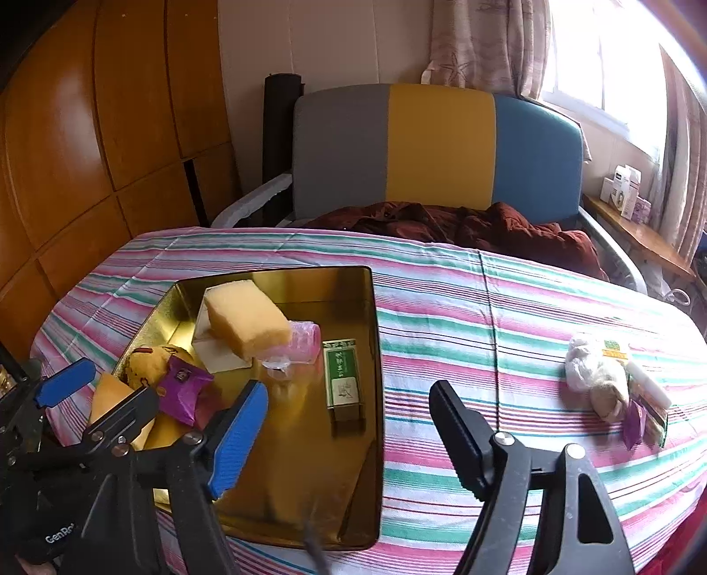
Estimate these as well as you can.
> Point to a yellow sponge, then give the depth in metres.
[245, 320], 0.222 m
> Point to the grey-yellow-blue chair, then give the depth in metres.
[437, 146], 0.765 m
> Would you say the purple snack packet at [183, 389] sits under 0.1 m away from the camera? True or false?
false
